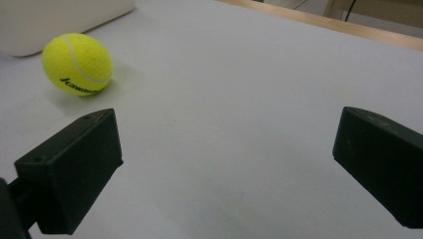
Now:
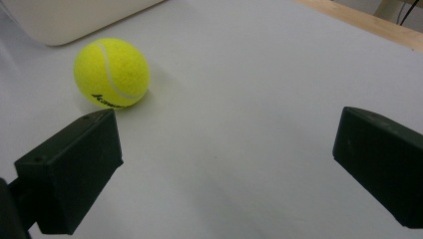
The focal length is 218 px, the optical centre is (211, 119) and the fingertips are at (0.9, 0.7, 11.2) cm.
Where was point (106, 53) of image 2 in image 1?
[70, 42]
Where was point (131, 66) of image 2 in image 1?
[93, 52]
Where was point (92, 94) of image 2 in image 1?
[60, 78]
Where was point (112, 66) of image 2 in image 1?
[76, 52]
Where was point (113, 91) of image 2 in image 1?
[79, 74]
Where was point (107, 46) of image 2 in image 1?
[70, 37]
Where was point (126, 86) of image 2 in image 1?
[90, 69]
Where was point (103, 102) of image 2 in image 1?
[71, 85]
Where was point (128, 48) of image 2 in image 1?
[90, 39]
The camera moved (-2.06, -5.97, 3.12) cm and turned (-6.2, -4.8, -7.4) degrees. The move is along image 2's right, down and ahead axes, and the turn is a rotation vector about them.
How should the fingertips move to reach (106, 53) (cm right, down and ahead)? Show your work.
Same point in image 1: (70, 42)
Lens distortion: small
With the camera's turn undone = (70, 42) rotated by (6.2, 4.8, 7.4) degrees = (101, 2)
Disparity in y = 2 - 53 = -51 px
Pixels from centre = 2 - 119 = -117 px
Depth = (focal length × move down - pixels from centre × move ahead) / disparity = (218 × (-5.97) - (-117) × 3.12) / (-51) = (-1301.46 - (-365.04)) / (-51) = -936.42 / (-51) = 18.4 cm
Right of the camera = (x - centre x) × depth / focal length = (106 - 211) × 18.4 / 218 = -8.9 cm
Down from the camera = (y - centre y) × depth / focal length = (53 - 119) × 18.4 / 218 = -5.6 cm
From the fingertips = (right, down, depth) - fingertips = (-8.9, -5.6, 18.4) - (0.9, 0.7, 11.2) = (-9.8, -6.3, 7.2) cm
If I closed now, would that point be between the fingertips? no
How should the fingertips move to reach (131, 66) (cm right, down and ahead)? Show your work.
Same point in image 1: (93, 52)
Lens distortion: small
With the camera's turn undone = (93, 52) rotated by (6.2, 4.8, 7.4) degrees = (122, 15)
Disparity in y = 15 - 66 = -51 px
Pixels from centre = 15 - 119 = -104 px
Depth = (focal length × move down - pixels from centre × move ahead) / disparity = (218 × (-5.97) - (-104) × 3.12) / (-51) = (-1301.46 - (-324.48)) / (-51) = -976.98 / (-51) = 19.2 cm
Right of the camera = (x - centre x) × depth / focal length = (131 - 211) × 19.2 / 218 = -7.0 cm
Down from the camera = (y - centre y) × depth / focal length = (66 - 119) × 19.2 / 218 = -4.7 cm
From the fingertips = (right, down, depth) - fingertips = (-7.0, -4.7, 19.2) - (0.9, 0.7, 11.2) = (-7.9, -5.4, 8.0) cm
If I closed now, would that point be between the fingertips? no
